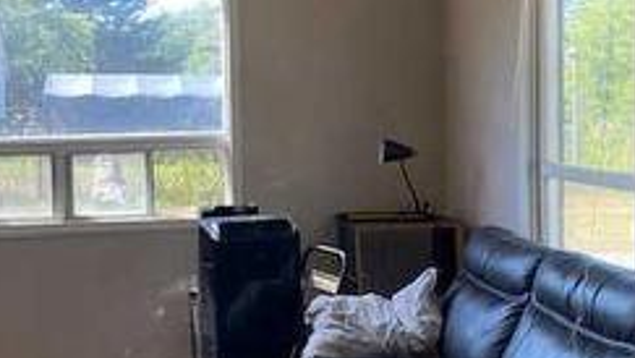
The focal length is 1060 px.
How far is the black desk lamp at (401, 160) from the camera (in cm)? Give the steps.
Endpoints: (396, 140), (414, 212)
Actual size ≈ 33.4 cm
Apparent size = √((414 − 396)² + (212 − 140)²) = 74 px
Distance = focal length × actual size ÷ apparent size = 1060 × 33.4 ÷ 74 = 478.4 cm
